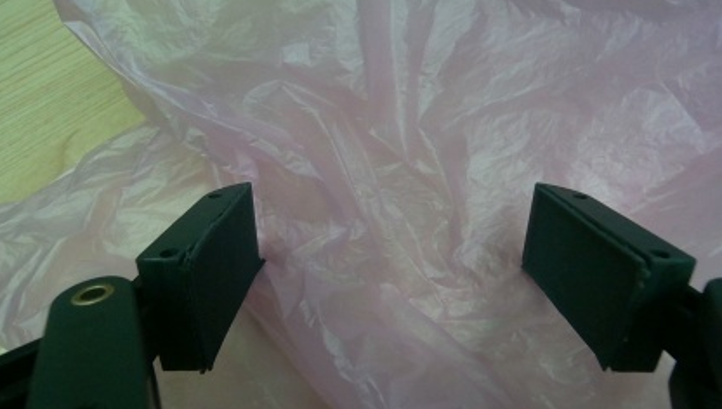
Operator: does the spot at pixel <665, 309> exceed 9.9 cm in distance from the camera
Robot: Nope.
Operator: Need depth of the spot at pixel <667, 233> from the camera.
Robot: The depth is 9 cm.
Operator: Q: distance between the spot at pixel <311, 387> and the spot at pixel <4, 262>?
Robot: They're about 10 cm apart.
